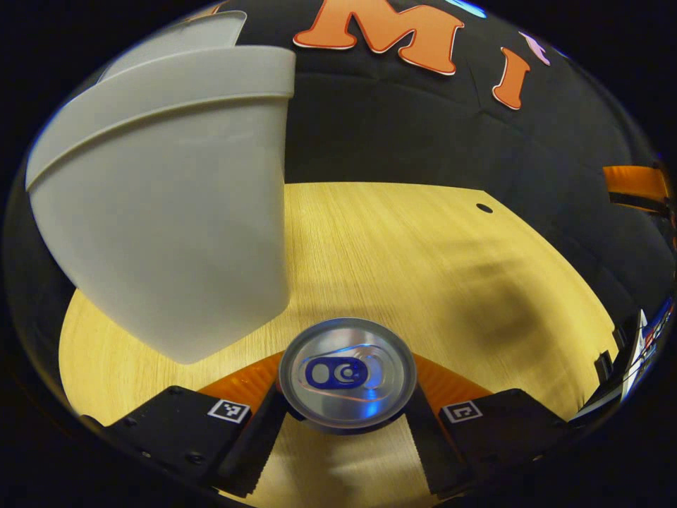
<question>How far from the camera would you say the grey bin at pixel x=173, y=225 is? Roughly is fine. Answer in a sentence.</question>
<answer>The estimated depth of the grey bin at pixel x=173, y=225 from the camera is 13 cm.</answer>
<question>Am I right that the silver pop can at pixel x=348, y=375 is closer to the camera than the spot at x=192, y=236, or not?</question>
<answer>yep</answer>
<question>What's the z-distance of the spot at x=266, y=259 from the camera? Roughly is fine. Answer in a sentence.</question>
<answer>The spot at x=266, y=259 is at a depth of 21 cm.</answer>
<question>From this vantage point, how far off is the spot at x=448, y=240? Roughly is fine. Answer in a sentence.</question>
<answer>Looking through the camera, the spot at x=448, y=240 is about 43 cm away.</answer>
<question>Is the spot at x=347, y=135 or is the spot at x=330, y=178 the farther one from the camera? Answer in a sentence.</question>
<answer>When the spot at x=347, y=135 and the spot at x=330, y=178 are compared by camera distance, the farther is the spot at x=330, y=178.</answer>
